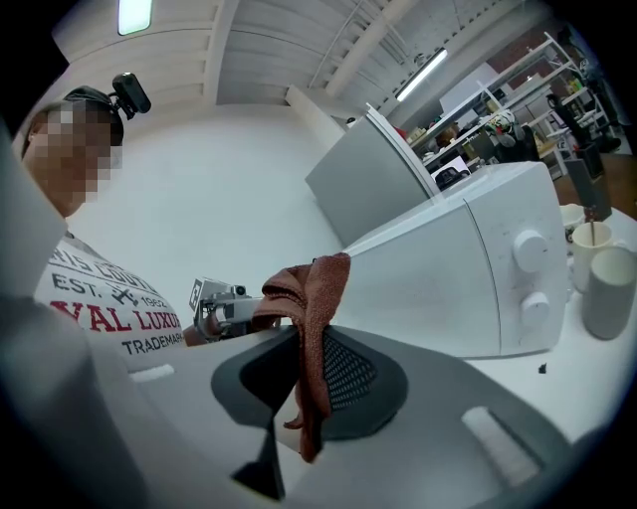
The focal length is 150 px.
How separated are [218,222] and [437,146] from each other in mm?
3783

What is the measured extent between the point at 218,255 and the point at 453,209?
83.0 cm

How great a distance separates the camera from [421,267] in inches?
6.95

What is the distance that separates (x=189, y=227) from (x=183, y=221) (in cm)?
5.1

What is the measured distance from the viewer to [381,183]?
2.104 feet

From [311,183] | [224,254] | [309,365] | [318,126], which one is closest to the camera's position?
[309,365]

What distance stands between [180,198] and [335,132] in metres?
1.40

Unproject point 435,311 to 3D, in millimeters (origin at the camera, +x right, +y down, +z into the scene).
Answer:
(175, 90, 180)

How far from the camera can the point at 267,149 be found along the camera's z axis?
1.00 m

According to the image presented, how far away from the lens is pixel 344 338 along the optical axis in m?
0.08

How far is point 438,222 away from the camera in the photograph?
142 mm

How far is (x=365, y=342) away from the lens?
0.247ft

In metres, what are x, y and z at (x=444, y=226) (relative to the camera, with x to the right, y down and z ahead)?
(0.143, -0.028, 0.138)

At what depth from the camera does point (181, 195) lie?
0.64 m

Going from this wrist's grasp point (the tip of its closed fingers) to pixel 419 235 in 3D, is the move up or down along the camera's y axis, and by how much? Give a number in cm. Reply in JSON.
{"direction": "up", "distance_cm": 7.3}

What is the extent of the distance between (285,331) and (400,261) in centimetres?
17.9

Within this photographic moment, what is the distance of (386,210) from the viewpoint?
0.68 meters

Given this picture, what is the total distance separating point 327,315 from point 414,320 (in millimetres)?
204

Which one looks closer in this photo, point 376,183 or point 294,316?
point 294,316

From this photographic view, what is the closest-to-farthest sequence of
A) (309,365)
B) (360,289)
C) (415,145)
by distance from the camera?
(309,365) < (360,289) < (415,145)

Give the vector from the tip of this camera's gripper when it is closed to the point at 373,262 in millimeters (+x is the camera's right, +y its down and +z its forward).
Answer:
(99, -34, 128)

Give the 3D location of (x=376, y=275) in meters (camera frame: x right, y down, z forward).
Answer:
(0.100, 0.041, 0.240)

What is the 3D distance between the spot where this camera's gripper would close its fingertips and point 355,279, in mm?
194

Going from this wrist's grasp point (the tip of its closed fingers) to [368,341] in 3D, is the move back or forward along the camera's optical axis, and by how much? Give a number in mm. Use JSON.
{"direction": "back", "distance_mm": 30}

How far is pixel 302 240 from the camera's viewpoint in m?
0.90

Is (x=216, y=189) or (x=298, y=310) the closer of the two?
(x=298, y=310)

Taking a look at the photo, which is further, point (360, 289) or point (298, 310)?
point (360, 289)
